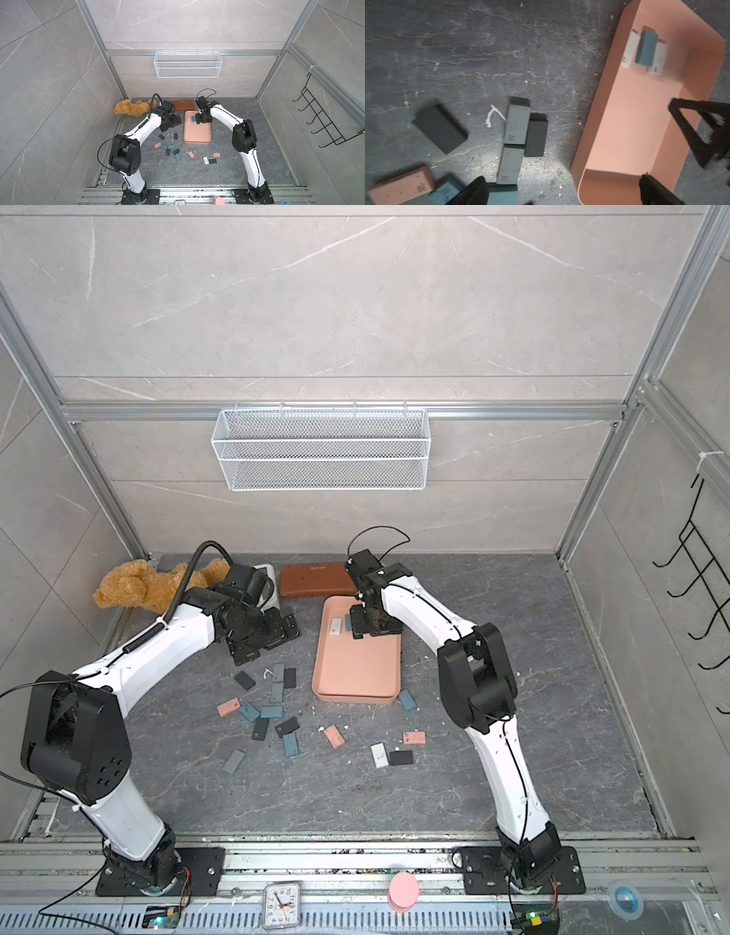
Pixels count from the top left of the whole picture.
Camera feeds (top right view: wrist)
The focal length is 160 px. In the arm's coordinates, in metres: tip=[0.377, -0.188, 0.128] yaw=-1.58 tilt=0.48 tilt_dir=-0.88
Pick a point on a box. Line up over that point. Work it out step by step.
Box: at (626, 122)
Going straight down, the gripper lands at: (533, 130)
Offset right in the picture ≈ 0.147 m
Offset up in the picture ≈ -0.011 m (as if seen from straight overhead; perspective puts the point's pixel above the landing spot)
Picture right, in the arm's axes = (cos(yaw), sin(yaw)) = (cos(-1.58), sin(-1.58)) = (-0.009, -1.000)
Picture up, in the arm's axes = (-sin(yaw), cos(yaw)) = (1.000, -0.009)
Move = offset right · picture right + offset up · picture up = 0.147 · (-0.009, -1.000) + (-0.011) · (1.000, -0.009) = (-0.012, -0.147) m
Target = tip + move = (0.377, -0.188) + (-0.012, -0.147) = (0.365, -0.335) m
Distance to move = √((-0.012)² + (-0.147)²) = 0.147 m
Lined up before the move (within 0.02 m)? 0.147 ≥ 0.02, so no
